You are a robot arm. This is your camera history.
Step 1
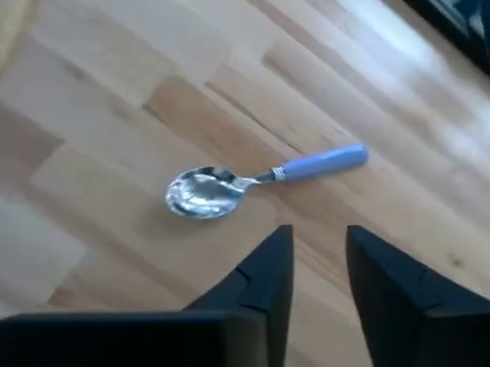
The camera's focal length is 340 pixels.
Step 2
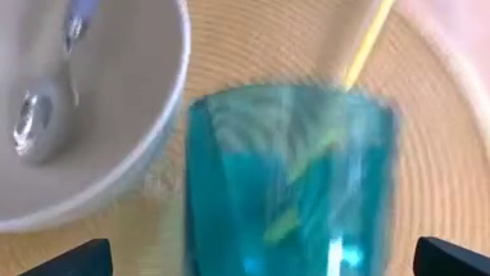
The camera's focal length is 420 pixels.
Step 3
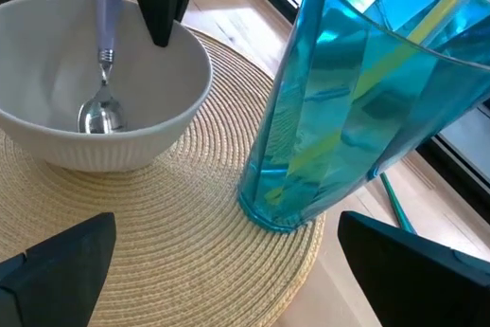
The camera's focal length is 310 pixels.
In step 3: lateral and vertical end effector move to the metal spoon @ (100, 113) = Left: 93mm, up: 13mm.
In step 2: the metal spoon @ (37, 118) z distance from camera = 233mm.
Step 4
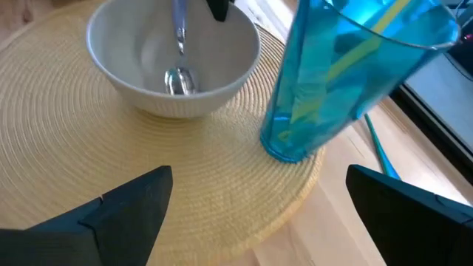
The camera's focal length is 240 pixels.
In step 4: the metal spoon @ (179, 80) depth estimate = 260mm.
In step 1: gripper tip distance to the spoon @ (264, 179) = 143mm.
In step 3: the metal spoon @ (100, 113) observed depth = 249mm.
